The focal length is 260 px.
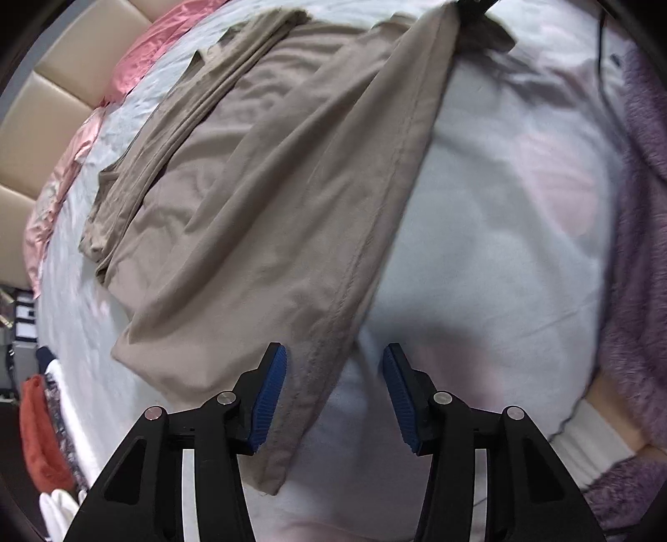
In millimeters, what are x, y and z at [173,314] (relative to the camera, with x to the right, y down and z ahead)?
(-102, 20, 140)

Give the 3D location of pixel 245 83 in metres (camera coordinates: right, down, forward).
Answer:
(-0.091, -0.206, 0.194)

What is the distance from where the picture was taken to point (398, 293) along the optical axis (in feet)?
0.400

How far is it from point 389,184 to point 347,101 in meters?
0.067

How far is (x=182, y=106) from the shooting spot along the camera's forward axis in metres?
0.200

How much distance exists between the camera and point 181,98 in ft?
0.656

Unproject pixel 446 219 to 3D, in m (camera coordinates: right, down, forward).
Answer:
(0.059, -0.033, 0.122)

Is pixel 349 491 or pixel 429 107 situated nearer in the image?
pixel 349 491

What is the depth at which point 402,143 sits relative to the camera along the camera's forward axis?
12.6 cm

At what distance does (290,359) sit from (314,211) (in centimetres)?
7.6

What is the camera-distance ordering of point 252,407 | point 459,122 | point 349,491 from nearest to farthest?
point 252,407
point 349,491
point 459,122

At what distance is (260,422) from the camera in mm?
72

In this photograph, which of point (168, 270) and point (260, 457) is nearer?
point (260, 457)

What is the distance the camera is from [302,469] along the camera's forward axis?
11.4 cm

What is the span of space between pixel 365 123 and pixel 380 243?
7.6 centimetres

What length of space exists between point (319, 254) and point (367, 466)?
4.46 inches

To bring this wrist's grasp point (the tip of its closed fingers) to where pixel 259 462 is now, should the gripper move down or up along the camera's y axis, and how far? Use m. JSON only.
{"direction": "down", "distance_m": 0.068}

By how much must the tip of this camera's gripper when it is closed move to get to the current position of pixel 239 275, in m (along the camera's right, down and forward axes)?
(-0.052, -0.038, 0.004)

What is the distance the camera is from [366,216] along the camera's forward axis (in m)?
0.124

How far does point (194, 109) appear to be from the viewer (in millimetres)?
200

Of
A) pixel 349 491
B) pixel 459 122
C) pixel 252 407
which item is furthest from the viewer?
pixel 459 122

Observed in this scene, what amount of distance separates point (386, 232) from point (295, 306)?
57 millimetres

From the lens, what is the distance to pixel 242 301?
13.2 cm

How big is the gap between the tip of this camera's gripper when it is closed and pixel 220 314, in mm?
66

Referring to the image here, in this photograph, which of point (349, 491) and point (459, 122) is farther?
point (459, 122)

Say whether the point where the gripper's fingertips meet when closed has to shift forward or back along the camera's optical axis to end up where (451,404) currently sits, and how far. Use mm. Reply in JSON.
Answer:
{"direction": "back", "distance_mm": 61}

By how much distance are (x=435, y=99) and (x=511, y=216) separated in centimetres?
9.2
